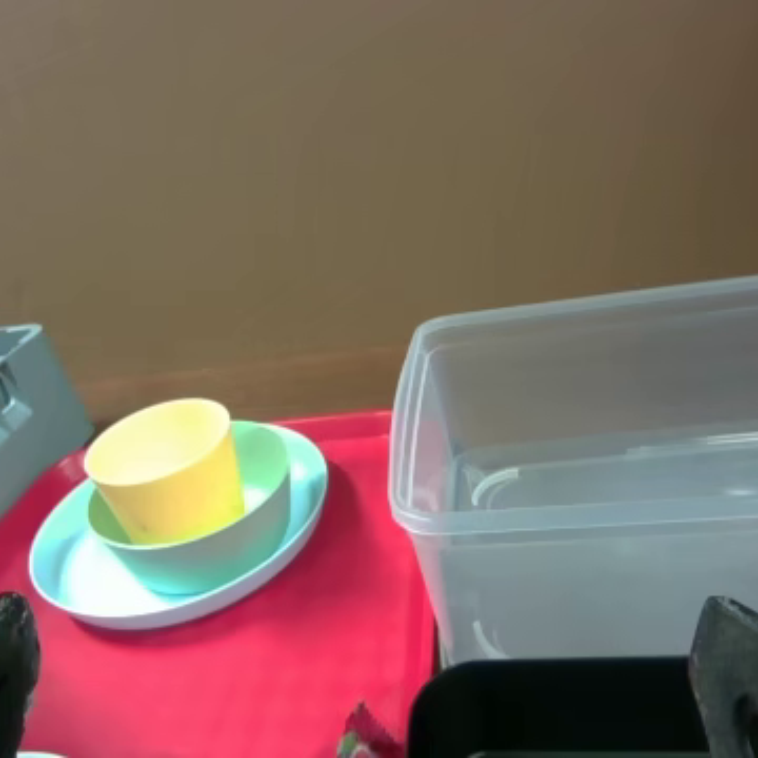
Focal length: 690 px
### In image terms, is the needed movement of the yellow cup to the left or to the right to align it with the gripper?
right

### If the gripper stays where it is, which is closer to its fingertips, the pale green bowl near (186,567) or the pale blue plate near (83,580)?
the pale green bowl

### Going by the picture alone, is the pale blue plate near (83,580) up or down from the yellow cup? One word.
down

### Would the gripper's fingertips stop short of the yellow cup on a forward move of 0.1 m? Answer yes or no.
yes

